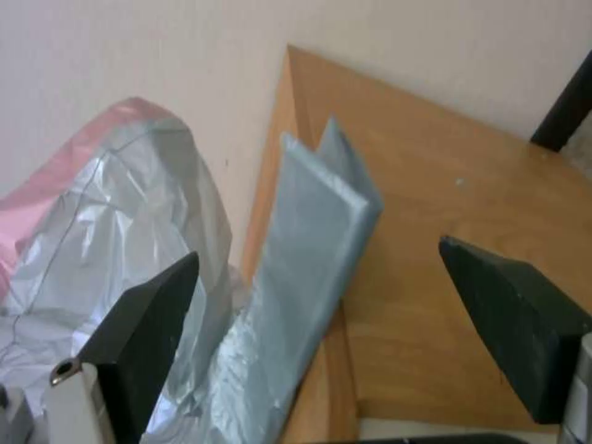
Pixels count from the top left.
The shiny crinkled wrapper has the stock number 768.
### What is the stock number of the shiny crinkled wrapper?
Its stock number is 768.

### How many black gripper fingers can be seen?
Two black gripper fingers can be seen.

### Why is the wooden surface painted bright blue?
The wooden surface isn't blue; it is brown.

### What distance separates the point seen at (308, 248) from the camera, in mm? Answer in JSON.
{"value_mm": 138}

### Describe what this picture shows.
A gripper is held over a crinkled silver and pink wrapper and a folded grey piece of material, next to a brown wooden surface with a pale background behind it.

